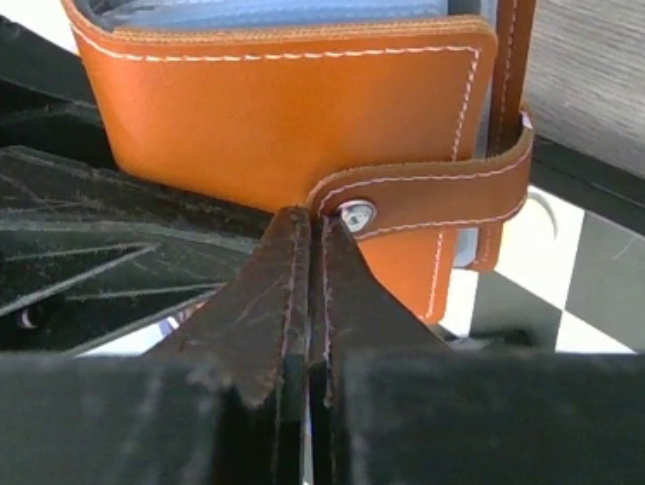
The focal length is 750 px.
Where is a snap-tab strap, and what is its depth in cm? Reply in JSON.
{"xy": [438, 194], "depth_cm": 13.9}
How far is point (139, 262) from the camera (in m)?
0.165
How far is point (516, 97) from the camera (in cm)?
13.6
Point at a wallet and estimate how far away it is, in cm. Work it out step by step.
Position in the image: (280, 111)
Endpoints: (98, 112), (529, 125)
Apparent span = √((529 − 98)² + (125 − 112)²) = 431 px
Real span ≈ 7.9 cm
Distance = focal length × real span / apparent span = 750 × 7.9 / 431 = 13.7 cm
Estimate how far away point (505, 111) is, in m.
0.138
